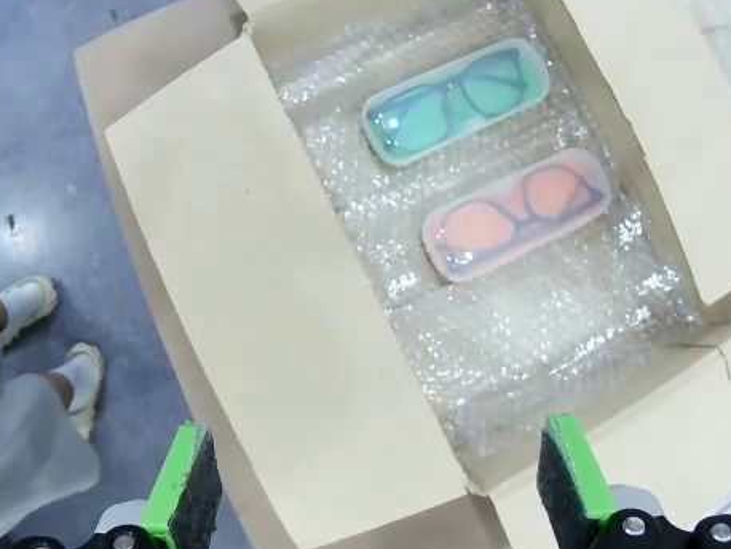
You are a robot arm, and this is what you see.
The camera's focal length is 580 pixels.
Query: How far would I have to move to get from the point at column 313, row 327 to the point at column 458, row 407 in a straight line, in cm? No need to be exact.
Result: around 16 cm
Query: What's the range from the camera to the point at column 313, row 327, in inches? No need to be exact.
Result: around 14 in
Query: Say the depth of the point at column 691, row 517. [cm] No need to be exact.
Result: around 37 cm
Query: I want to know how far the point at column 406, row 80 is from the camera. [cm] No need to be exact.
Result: around 48 cm
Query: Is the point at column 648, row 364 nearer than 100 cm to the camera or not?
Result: yes
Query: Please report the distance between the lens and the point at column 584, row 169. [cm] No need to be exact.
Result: around 47 cm
